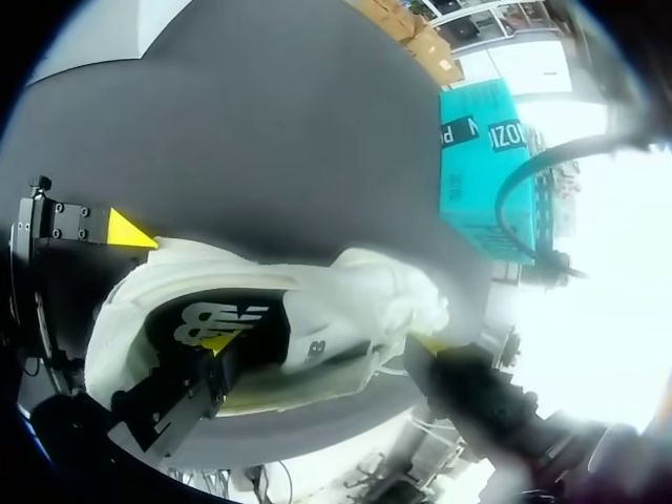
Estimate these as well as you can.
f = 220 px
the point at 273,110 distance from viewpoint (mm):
161
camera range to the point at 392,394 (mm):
309
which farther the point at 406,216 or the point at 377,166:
point at 406,216
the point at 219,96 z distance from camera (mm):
132
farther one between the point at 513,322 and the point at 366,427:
point at 513,322
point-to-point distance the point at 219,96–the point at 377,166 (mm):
182
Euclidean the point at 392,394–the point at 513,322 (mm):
2768
